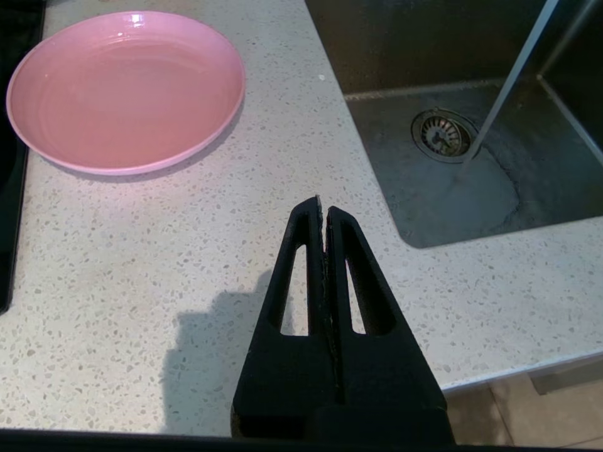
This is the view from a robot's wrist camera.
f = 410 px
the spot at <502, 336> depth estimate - 28 cm
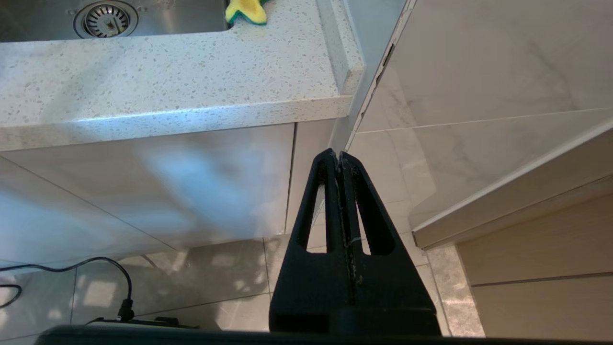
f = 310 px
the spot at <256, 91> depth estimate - 31 cm
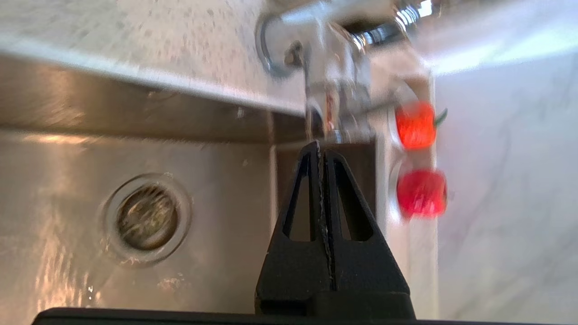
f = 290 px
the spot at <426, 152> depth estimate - 50 cm
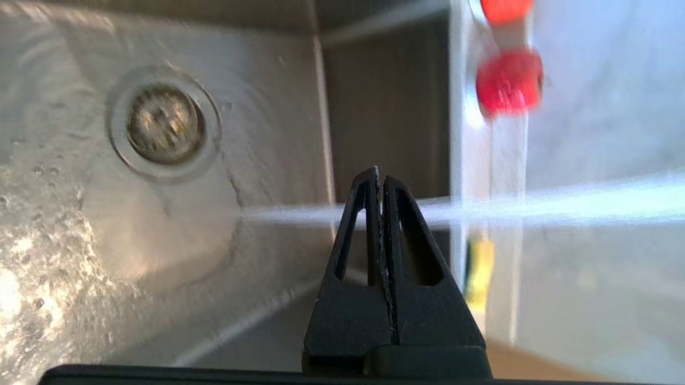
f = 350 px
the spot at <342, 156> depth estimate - 53 cm
